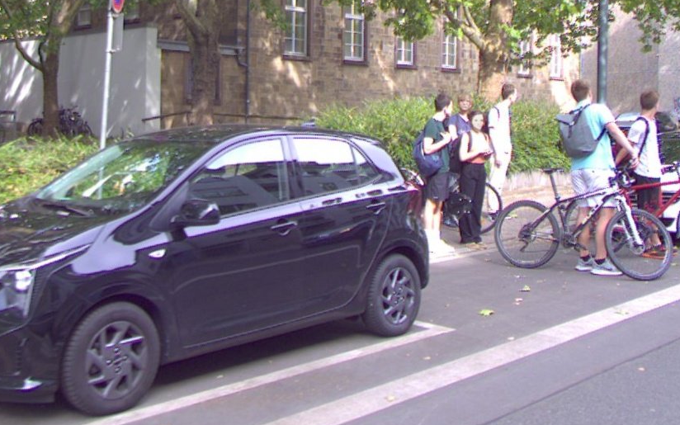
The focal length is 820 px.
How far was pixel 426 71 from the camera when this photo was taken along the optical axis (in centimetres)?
3873

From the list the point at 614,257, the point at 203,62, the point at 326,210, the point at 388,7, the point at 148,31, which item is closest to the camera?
the point at 326,210

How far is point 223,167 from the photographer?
5903 mm

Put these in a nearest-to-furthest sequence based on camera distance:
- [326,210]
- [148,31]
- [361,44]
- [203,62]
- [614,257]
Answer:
[326,210] < [614,257] < [203,62] < [148,31] < [361,44]

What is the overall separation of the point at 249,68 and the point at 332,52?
4864 millimetres

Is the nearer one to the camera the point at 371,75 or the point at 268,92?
the point at 268,92

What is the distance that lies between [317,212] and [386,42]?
32019mm

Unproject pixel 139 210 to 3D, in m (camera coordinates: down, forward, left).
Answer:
(-0.01, 4.40, 1.09)

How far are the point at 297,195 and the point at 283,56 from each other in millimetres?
27027

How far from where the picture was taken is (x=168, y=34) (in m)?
32.7

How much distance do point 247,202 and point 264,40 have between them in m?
25.9

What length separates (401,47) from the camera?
37.1 meters

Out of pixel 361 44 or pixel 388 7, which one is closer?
pixel 388 7

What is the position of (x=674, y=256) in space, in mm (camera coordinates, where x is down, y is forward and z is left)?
(422, 9652, -3628)

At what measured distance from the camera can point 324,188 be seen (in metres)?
6.29

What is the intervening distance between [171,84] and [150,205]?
2424cm

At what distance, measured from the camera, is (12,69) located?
3315cm

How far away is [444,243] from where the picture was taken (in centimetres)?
1002

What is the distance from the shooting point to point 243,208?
4968 mm

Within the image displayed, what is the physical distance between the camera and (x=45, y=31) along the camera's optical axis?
2566cm

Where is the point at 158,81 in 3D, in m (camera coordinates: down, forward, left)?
(-4.24, 26.95, 6.16)

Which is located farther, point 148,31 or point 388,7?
point 388,7

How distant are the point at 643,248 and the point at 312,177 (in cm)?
393
